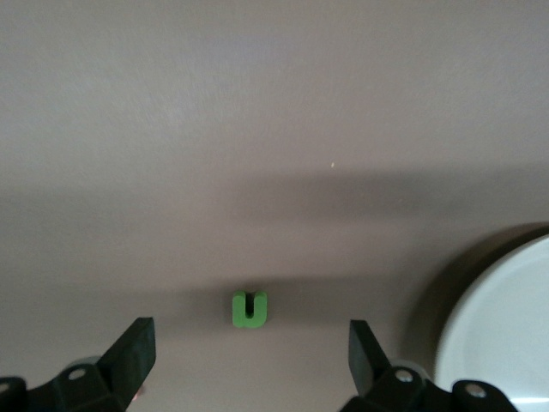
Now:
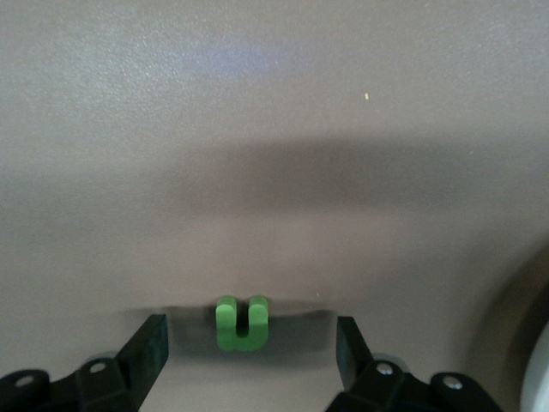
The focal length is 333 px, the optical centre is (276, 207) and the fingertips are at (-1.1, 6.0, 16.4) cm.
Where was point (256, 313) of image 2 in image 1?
[259, 302]
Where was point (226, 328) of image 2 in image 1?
[238, 311]
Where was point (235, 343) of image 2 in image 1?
[244, 322]
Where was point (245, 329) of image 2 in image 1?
[251, 313]
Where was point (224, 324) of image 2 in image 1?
[237, 308]
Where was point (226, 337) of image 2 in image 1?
[238, 317]
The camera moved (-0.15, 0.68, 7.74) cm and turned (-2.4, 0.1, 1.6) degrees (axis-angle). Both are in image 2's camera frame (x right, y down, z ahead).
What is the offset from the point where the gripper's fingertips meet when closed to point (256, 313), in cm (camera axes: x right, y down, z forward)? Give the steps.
Match in image 1: (259, 302)
Lens distortion: small
Without the rotation = (259, 302) rotated by (2.4, -0.1, -1.6) degrees = (261, 288)
Parallax in y = 288 - 313 = -25 px
Pixels from centre = 288 - 207 = 81 px
Depth = (focal length * move down - pixels from centre * move ahead) / parallax = (333 * 0.68 - 81 * 7.74) / (-25) = (226.44 - 626.94) / (-25) = -400.5 / (-25) = 16.0 cm
Right of the camera = (x - centre x) * depth / focal length = (256 - 276) * 16.0 / 333 = -1.0 cm
Down from the camera = (y - centre y) * depth / focal length = (313 - 207) * 16.0 / 333 = 5.1 cm
From the fingertips = (right, down, depth) - fingertips = (-1.0, 5.1, 16.0) - (-1.1, 6.0, 16.4) = (0.1, -0.9, -0.4) cm
Would closing now pinch that exact spot? yes
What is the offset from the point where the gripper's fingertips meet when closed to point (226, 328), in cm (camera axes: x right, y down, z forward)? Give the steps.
Match in image 1: (238, 311)
Lens distortion: small
Without the rotation = (238, 311) rotated by (2.4, -0.1, -1.6) degrees = (241, 297)
Parallax in y = 297 - 328 = -31 px
Pixels from centre = 297 - 207 = 90 px
Depth = (focal length * move down - pixels from centre * move ahead) / parallax = (333 * 0.68 - 90 * 7.74) / (-31) = (226.44 - 696.6) / (-31) = -470.16 / (-31) = 15.2 cm
Right of the camera = (x - centre x) * depth / focal length = (226 - 276) * 15.2 / 333 = -2.3 cm
Down from the camera = (y - centre y) * depth / focal length = (328 - 207) * 15.2 / 333 = 5.5 cm
From the fingertips = (right, down, depth) - fingertips = (-2.3, 5.5, 15.2) - (-1.1, 6.0, 16.4) = (-1.2, -0.5, -1.2) cm
Would closing now pinch that exact spot? yes
